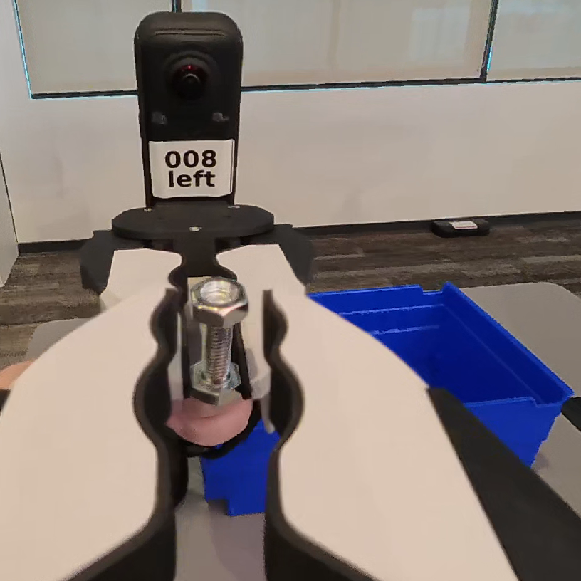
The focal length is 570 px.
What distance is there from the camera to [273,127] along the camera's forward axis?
9.632ft

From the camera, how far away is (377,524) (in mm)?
72

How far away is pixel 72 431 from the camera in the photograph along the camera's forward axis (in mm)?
82

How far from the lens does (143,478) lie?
0.076 m

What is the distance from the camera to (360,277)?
271.8cm

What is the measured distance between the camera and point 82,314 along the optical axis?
2301mm

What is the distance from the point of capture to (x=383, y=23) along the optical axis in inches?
115.20

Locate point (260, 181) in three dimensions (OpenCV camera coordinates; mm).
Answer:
(-172, -551, 3030)

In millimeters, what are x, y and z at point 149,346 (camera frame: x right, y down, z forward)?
(-26, 11, 103)

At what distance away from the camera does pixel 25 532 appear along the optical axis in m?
0.066

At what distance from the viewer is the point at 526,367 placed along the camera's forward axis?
525 mm

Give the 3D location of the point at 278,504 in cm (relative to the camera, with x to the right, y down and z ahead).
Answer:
(-0.2, 2.8, 7.4)
